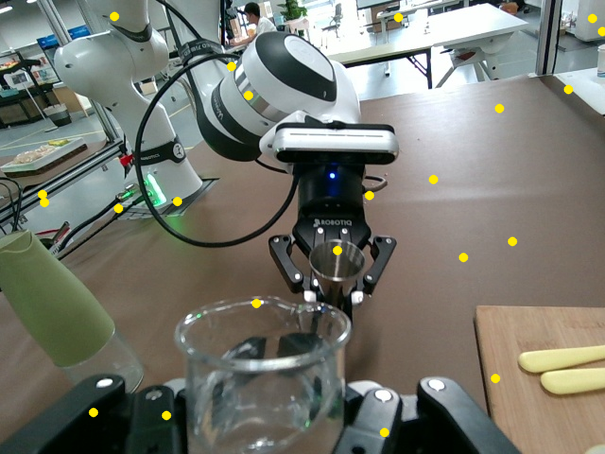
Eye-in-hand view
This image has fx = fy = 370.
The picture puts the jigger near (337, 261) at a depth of 30.8 cm.
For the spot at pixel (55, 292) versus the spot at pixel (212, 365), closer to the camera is the spot at pixel (212, 365).
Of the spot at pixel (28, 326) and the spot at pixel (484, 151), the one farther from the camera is the spot at pixel (484, 151).
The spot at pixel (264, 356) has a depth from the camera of 14.1 cm.
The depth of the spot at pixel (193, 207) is 89.1 cm.
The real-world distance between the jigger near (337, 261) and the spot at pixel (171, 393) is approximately 21.1 cm.
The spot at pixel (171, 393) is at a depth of 10.9 cm.
